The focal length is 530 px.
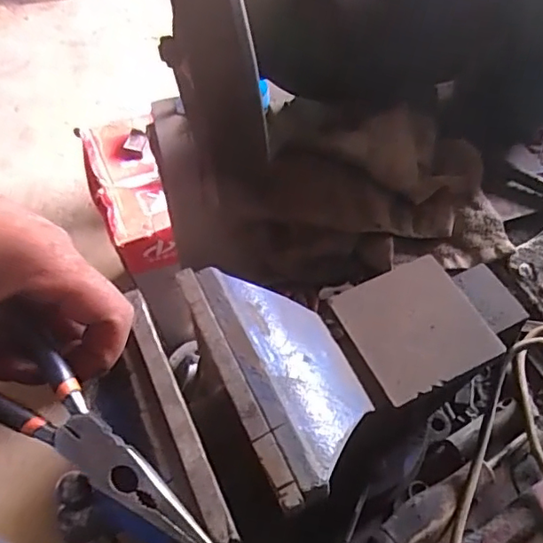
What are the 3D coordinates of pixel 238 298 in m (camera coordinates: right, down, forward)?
(-0.017, 0.016, 0.317)

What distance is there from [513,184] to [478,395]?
255 mm

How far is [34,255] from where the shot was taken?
26.1 cm

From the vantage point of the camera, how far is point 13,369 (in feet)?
0.949

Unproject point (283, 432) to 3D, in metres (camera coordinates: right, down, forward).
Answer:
(0.008, 0.080, 0.262)

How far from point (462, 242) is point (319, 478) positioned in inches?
13.11

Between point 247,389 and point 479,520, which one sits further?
point 479,520

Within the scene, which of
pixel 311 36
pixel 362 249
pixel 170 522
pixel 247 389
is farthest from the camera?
pixel 311 36

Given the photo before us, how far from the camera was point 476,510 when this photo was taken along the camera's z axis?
381 millimetres

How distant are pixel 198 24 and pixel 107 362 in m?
0.288

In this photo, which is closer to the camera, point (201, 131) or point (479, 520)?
point (479, 520)

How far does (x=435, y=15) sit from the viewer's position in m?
0.531

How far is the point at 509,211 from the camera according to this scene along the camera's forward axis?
1.746ft

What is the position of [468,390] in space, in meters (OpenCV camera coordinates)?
(0.167, 0.101, 0.428)

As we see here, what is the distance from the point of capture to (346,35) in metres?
0.585

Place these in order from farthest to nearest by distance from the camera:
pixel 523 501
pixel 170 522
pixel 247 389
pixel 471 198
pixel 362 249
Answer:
pixel 471 198
pixel 362 249
pixel 523 501
pixel 247 389
pixel 170 522

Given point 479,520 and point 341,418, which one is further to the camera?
point 479,520

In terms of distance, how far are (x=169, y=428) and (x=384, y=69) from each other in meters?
0.504

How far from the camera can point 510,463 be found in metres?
0.400

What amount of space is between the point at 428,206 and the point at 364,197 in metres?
0.077

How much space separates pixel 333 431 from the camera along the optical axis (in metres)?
0.270

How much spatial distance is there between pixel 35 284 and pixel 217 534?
0.141 m

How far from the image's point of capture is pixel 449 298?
13.71 inches
